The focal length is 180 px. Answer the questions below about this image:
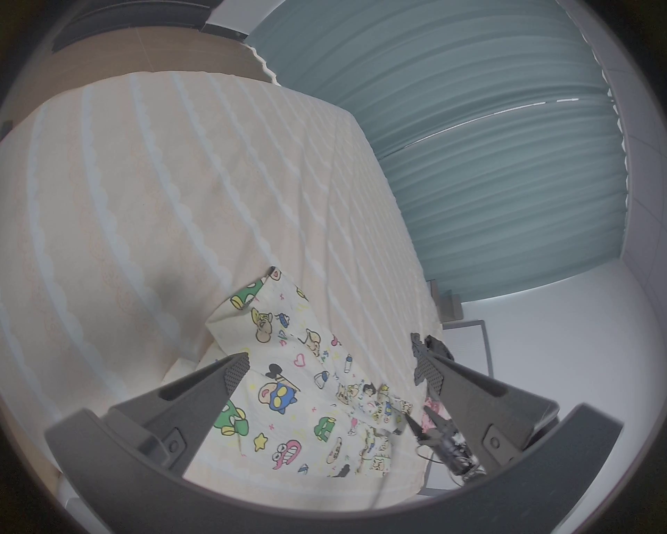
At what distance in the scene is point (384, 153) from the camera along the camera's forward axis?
3.869 ft

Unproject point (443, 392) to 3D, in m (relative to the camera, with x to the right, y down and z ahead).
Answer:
(0.052, 0.059, 0.066)

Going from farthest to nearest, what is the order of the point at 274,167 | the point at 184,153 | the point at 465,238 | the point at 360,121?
the point at 465,238
the point at 360,121
the point at 274,167
the point at 184,153

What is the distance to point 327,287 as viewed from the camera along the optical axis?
1.093 feet

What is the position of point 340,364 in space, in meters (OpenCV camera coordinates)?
(0.013, 0.177, 0.303)

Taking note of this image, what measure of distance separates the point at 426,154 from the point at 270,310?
1.432m

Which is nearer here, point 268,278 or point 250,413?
point 250,413

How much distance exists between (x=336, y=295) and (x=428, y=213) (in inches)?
52.86

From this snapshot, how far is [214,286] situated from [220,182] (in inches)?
5.42

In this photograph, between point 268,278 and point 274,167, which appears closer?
point 268,278

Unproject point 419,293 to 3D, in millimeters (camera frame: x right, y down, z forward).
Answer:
(527, 159, 1026)

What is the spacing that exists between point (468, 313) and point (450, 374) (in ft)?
6.774

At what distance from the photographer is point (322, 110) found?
21.23 inches

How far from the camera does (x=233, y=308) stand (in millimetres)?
180

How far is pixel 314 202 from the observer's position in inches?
14.06

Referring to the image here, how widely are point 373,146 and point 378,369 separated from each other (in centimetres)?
140.5

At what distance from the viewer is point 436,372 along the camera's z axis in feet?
0.238

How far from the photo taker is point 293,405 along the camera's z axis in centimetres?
19.1

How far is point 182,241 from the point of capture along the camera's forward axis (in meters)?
0.154

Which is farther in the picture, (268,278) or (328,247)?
(328,247)

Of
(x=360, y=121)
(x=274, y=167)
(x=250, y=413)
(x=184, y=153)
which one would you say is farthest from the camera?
(x=360, y=121)

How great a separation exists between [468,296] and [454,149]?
148.1 centimetres

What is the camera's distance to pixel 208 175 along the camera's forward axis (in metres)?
0.188
